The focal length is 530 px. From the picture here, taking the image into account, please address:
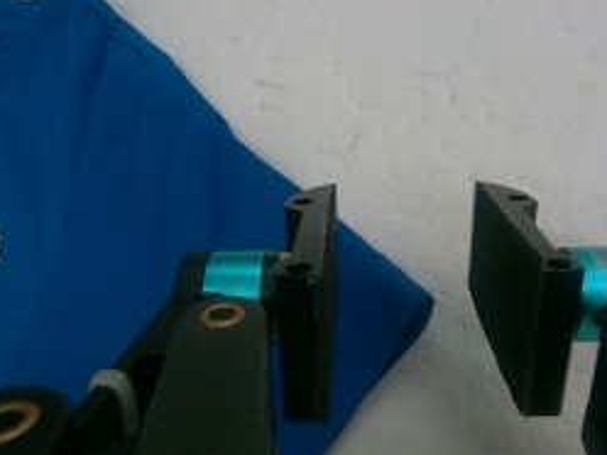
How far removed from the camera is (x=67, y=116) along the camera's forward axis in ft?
0.641

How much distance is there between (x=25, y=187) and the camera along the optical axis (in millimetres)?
188

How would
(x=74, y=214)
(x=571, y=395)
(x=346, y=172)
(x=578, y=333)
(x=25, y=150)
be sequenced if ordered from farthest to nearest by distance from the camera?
(x=25, y=150) > (x=74, y=214) > (x=346, y=172) > (x=571, y=395) > (x=578, y=333)

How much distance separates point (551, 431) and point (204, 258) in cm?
7.6

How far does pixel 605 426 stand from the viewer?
6.9cm

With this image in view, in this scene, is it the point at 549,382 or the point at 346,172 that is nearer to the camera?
the point at 549,382

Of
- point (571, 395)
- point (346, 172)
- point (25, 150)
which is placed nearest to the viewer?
point (571, 395)

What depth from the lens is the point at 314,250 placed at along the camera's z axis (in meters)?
0.084

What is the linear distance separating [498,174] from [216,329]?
0.093 meters

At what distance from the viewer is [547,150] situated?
0.436ft

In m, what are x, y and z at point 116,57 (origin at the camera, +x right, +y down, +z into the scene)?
(-0.067, -0.062, 0.199)

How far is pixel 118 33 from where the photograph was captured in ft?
0.687

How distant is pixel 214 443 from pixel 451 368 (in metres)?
0.076

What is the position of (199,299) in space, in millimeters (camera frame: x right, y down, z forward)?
(-16, 11, 85)

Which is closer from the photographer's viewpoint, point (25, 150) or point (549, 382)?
point (549, 382)

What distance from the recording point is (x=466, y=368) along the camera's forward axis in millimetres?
114

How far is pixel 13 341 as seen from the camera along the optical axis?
0.160 metres

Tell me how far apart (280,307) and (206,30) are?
156 millimetres

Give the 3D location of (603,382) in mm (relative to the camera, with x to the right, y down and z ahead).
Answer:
(42, 22, 70)

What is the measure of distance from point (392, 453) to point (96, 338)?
3.45 inches

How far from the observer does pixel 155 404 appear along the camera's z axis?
0.058m

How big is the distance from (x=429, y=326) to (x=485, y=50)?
8.8 centimetres

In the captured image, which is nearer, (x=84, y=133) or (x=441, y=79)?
(x=441, y=79)
